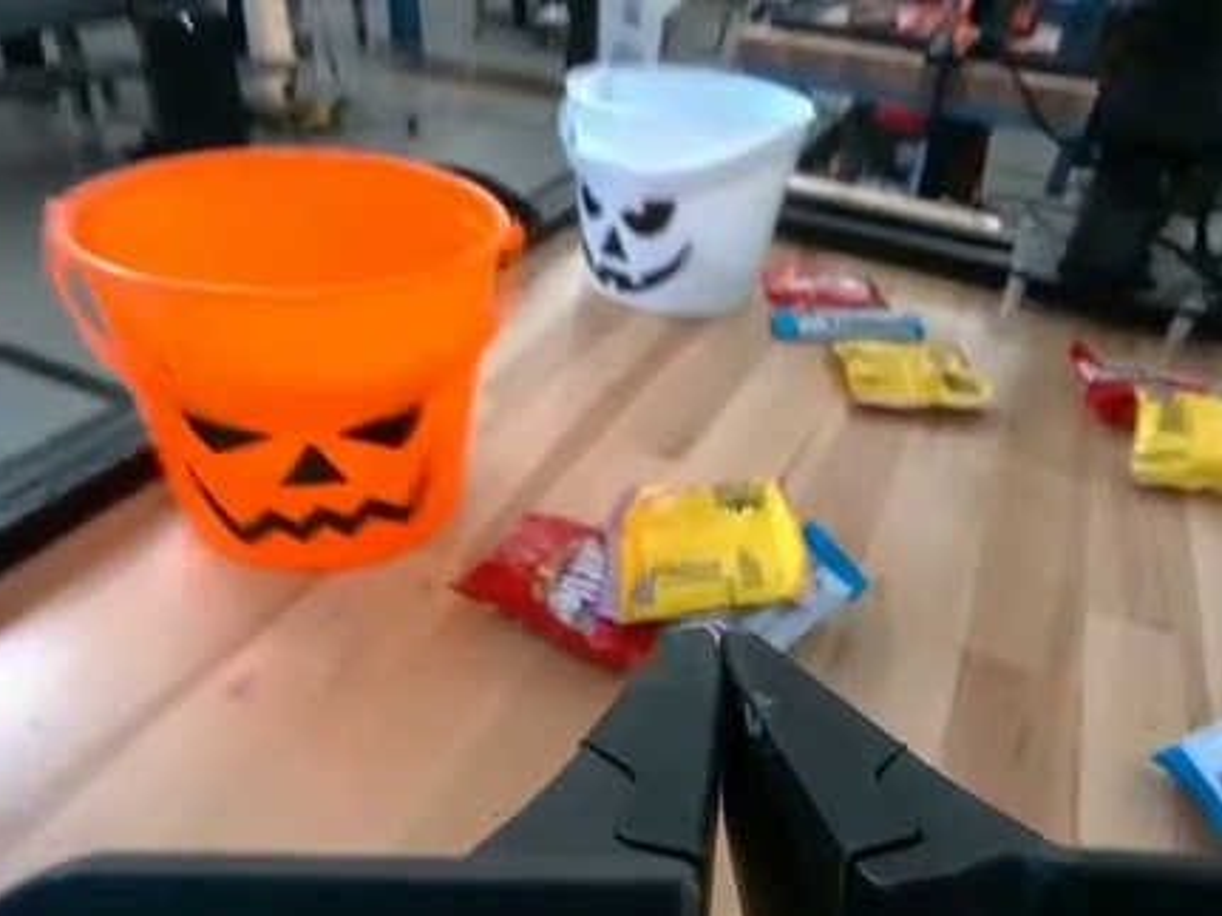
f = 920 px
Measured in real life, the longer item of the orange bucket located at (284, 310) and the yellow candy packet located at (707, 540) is the orange bucket.
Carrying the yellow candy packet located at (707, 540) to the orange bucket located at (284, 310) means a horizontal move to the left in the frame.
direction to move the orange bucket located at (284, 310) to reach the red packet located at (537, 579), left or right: right
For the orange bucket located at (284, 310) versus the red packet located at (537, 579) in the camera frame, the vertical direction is up.
